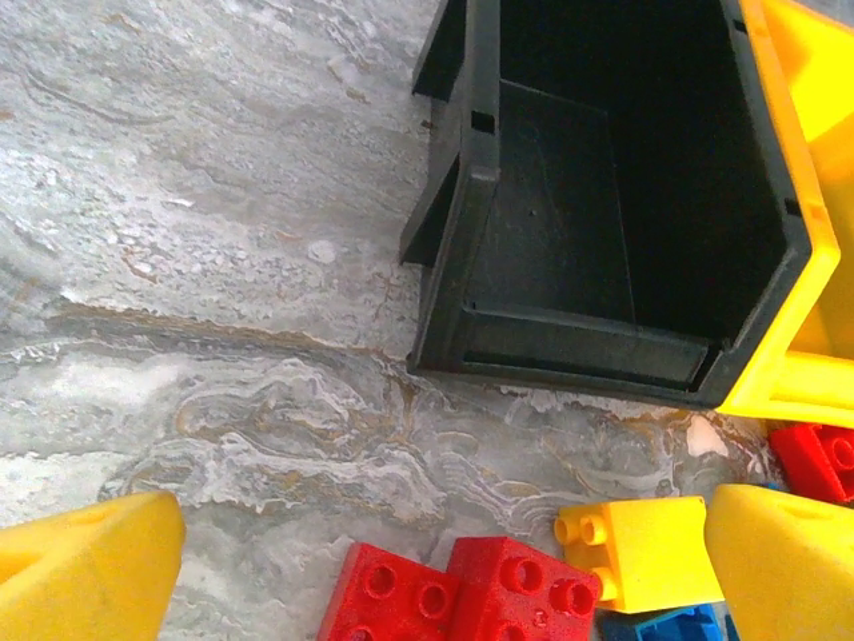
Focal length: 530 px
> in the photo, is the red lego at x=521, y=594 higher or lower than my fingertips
Lower
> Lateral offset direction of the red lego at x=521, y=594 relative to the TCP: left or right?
Right
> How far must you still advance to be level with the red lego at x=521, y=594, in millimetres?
About 26 mm
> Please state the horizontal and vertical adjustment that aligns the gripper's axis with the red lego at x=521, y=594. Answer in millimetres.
22 mm right, then 55 mm down
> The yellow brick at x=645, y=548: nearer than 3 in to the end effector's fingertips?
No
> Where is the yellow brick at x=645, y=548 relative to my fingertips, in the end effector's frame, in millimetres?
65 mm right, then 63 mm down, then 49 mm forward
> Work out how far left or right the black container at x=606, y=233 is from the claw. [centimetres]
7.9 cm right
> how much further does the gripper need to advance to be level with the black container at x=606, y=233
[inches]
About 6.9 in
